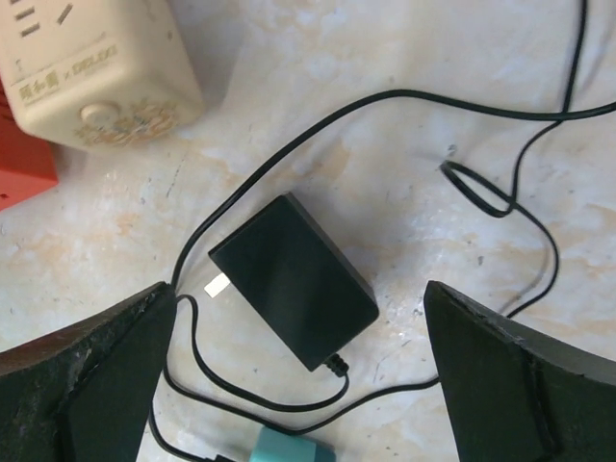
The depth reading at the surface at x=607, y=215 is 19.9 cm.
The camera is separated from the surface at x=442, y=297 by 13.2 cm.
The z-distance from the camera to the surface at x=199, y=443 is 24.0 cm.
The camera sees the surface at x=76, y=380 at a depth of 8.6 cm.
